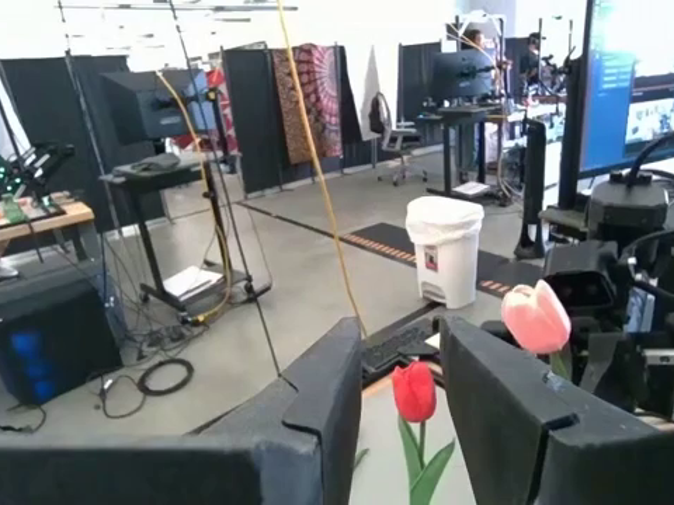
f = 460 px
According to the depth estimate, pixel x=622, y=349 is 0.3 meters from the camera.
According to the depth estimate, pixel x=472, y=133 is 4.6 meters from the camera.
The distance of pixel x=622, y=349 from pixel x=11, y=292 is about 2.7 meters.
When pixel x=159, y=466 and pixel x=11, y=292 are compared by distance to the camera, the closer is pixel x=159, y=466.
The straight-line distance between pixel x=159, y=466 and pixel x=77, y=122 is 4.5 meters.
